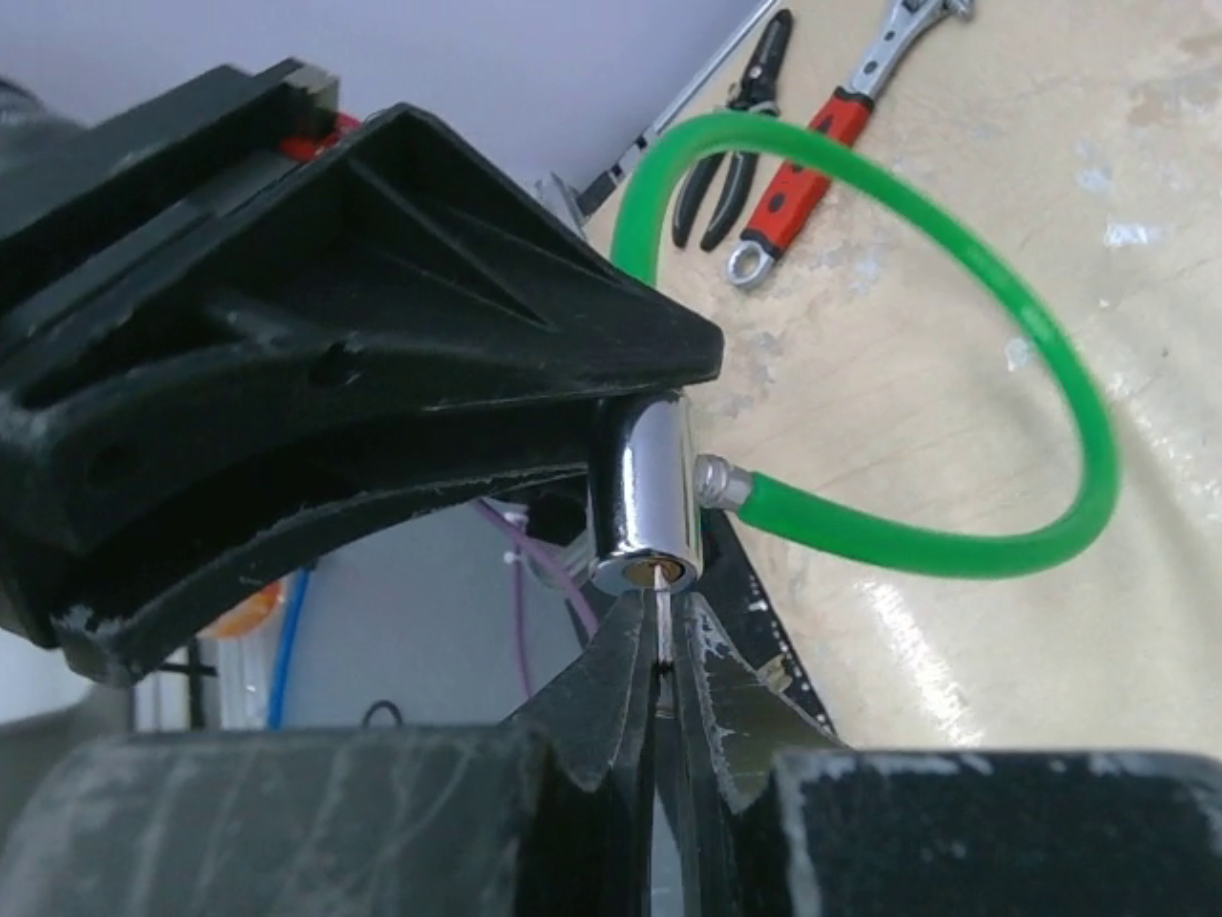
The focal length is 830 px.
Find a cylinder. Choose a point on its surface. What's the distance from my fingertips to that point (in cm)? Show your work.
Where the fingertips would meet: pixel (667, 617), depth ~ 14.8 cm
Cylinder: pixel (642, 459), depth ~ 15.7 cm
Forward = object depth - fingertip depth = 15.7 - 14.8 = 0.9 cm
Right of the fingertips ~ -0.5 cm
Down from the fingertips ~ -2.8 cm
Total distance = sqrt(forward**2 + right**2 + down**2) = sqrt(0.9**2 + (-0.5)**2 + (-2.8)**2) = 3.0 cm
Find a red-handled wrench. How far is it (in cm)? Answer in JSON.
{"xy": [795, 191], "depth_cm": 50.0}
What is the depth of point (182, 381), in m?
0.107
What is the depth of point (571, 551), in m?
0.552
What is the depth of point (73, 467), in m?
0.100
